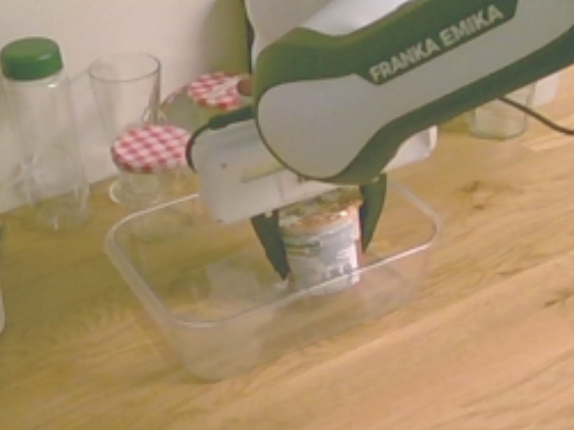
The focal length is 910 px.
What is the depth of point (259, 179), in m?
0.71
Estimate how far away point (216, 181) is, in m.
0.70
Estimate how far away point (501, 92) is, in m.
0.44
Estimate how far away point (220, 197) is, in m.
0.71
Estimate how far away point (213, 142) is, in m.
0.69
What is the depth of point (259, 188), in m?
0.72
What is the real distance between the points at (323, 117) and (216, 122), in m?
0.18
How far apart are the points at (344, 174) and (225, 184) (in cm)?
18.8
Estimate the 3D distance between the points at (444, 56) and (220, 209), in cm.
30.4
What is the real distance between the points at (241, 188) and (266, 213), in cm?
4.8
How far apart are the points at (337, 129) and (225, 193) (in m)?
0.21
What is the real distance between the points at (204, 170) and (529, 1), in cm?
33.5
